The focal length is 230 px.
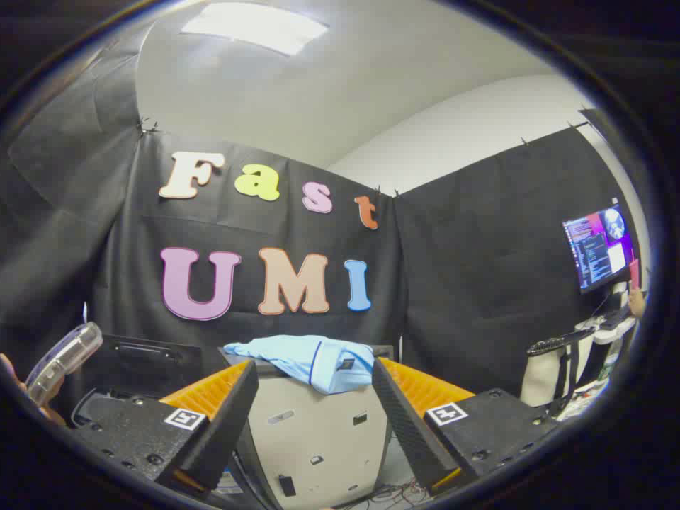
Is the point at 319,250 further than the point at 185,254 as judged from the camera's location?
Yes

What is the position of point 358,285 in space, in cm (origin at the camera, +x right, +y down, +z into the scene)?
(9.4, 17.5, 117.6)

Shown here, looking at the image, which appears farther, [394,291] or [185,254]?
[394,291]

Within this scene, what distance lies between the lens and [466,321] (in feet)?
3.471

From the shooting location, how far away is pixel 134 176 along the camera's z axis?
62.3 centimetres

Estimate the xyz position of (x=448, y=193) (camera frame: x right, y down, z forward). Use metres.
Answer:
(0.715, -0.463, 1.368)

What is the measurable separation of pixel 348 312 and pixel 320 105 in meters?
2.199

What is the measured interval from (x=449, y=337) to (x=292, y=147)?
2707mm

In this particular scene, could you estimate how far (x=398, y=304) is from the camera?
133.7cm

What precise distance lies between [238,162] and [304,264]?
0.671 metres

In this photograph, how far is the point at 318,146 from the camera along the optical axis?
256.7 centimetres

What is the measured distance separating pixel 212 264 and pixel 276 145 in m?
2.266

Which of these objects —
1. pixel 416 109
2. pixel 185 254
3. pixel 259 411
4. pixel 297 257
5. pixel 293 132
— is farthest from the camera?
pixel 293 132

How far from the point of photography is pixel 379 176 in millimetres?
2156

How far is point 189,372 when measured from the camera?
425 mm

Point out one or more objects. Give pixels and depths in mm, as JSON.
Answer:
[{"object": "grey box", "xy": [321, 438], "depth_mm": 316}]

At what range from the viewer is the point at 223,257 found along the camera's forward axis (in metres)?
0.790

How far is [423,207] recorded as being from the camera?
1.527 metres
